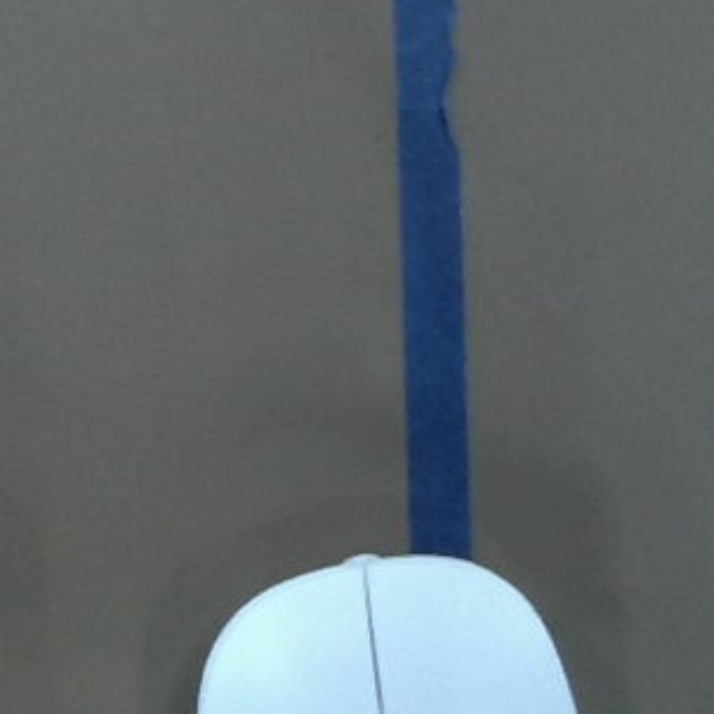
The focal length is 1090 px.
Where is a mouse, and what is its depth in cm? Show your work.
Pixel: (375, 668)
Opposite edges: (203, 670), (562, 670)
Apparent span = 562 − 203 = 359 px
True span ≈ 5.2 cm
Distance = focal length × true span ÷ apparent span = 1090 × 5.2 ÷ 359 = 15.8 cm
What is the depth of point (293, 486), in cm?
18.0
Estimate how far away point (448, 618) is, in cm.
16.1
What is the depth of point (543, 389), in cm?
18.0
